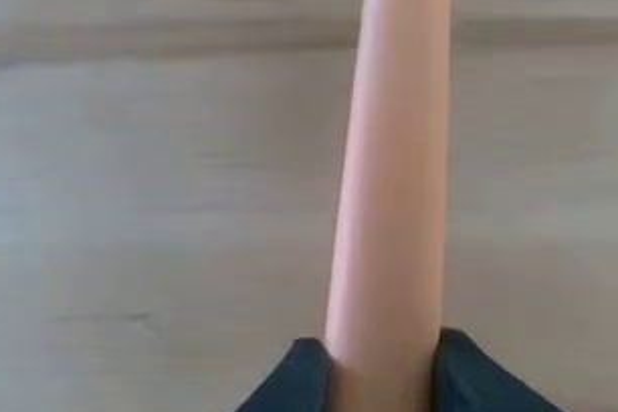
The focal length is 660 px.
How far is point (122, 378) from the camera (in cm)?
13.8
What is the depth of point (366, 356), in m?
0.10
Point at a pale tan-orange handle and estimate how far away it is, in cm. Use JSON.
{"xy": [386, 269], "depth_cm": 9.5}
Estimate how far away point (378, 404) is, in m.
0.10
